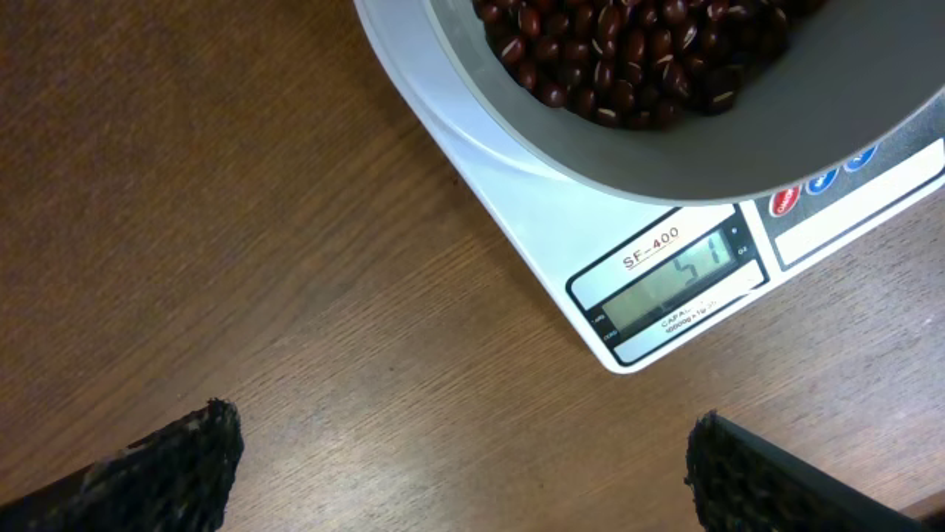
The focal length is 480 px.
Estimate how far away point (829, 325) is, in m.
0.221
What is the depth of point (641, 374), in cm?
22.4
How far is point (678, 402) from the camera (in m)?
0.233
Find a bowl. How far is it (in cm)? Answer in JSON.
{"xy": [858, 74], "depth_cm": 10.6}
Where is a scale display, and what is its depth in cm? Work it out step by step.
Pixel: (706, 257)
Opposite edges: (612, 321), (726, 245)
Size in pixels = sqrt((726 - 612)^2 + (321 - 245)^2) = 137 px
True size: about 5.1 cm
Distance = focal length * true size / size in pixels = 480 * 5.1 / 137 = 17.9 cm
